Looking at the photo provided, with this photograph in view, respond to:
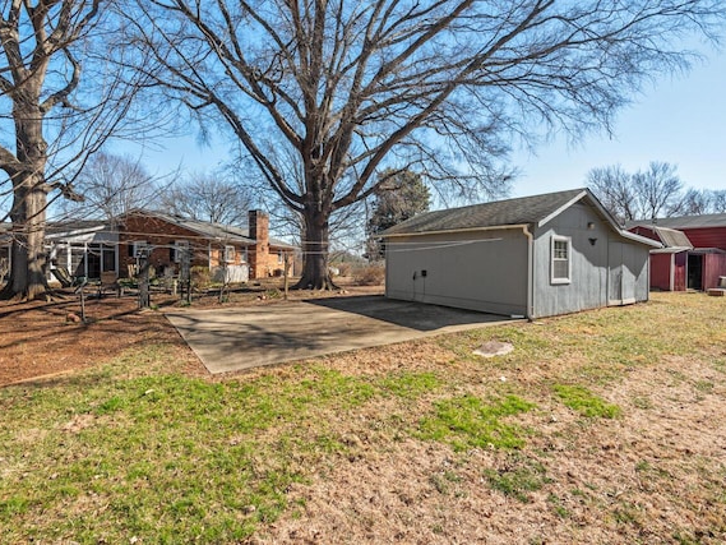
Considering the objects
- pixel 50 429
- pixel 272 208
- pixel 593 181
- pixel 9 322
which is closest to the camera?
pixel 50 429

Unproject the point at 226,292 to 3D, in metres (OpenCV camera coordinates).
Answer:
(-5.45, 0.82, 14.12)

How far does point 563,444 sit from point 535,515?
3.60 feet

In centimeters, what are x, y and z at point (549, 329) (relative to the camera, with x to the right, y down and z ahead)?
(401, 124, 788)

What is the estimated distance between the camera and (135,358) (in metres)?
5.41

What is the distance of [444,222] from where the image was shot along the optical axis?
1188 centimetres

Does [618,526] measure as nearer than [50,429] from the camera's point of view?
Yes

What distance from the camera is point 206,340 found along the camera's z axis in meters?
6.64

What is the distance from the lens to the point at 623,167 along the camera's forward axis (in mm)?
40970

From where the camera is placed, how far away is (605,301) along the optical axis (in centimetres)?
1122

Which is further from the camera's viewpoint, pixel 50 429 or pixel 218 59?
pixel 218 59

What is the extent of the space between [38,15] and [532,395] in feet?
20.0

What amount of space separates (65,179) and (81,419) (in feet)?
7.34

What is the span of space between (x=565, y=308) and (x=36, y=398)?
433 inches

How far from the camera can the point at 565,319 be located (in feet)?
30.0

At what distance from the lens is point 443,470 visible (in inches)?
108

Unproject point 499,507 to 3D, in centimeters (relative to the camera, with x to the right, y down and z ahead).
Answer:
(88, 153, 236)

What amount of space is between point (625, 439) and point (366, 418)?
7.65 ft

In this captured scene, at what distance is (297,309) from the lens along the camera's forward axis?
1070 centimetres

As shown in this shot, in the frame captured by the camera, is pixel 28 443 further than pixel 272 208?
No

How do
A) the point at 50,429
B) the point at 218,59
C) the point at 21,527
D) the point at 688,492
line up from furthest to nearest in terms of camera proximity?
the point at 218,59 → the point at 50,429 → the point at 688,492 → the point at 21,527

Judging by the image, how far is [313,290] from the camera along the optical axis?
50.9ft

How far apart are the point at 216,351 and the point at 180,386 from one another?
163cm
